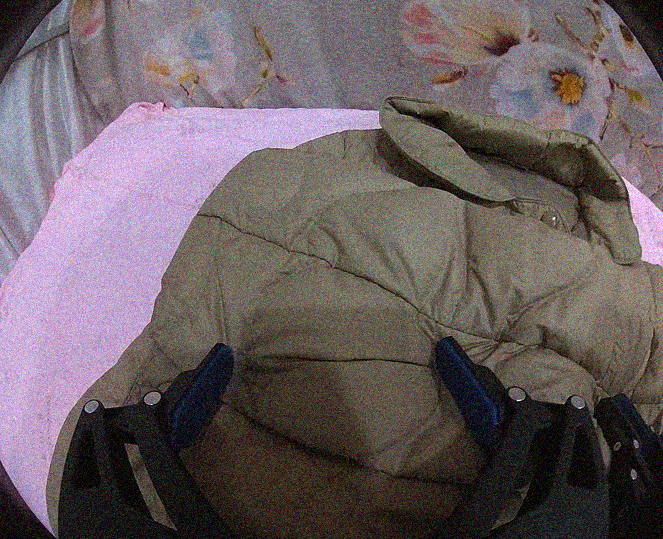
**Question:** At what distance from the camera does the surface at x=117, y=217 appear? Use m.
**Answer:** From the viewpoint of this photo, the surface at x=117, y=217 is 0.221 m away.

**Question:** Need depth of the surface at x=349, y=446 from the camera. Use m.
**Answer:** The distance between the lens and the surface at x=349, y=446 is 0.079 m.

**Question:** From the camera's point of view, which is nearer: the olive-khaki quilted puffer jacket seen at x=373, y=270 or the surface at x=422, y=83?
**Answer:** In this photo, of the olive-khaki quilted puffer jacket seen at x=373, y=270 and the surface at x=422, y=83, the one closer to the camera is the olive-khaki quilted puffer jacket seen at x=373, y=270.

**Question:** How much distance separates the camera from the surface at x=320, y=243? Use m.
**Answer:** The distance from the camera to the surface at x=320, y=243 is 0.129 m.

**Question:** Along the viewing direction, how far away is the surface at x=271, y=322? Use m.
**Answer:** The surface at x=271, y=322 is at a depth of 0.114 m.

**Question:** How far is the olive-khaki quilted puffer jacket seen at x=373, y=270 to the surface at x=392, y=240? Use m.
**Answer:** The segment joining the olive-khaki quilted puffer jacket seen at x=373, y=270 and the surface at x=392, y=240 has a length of 0.017 m.

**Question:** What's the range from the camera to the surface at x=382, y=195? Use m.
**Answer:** The z-distance from the camera to the surface at x=382, y=195 is 0.137 m.

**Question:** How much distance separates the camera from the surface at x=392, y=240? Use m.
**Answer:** The surface at x=392, y=240 has a depth from the camera of 0.119 m.

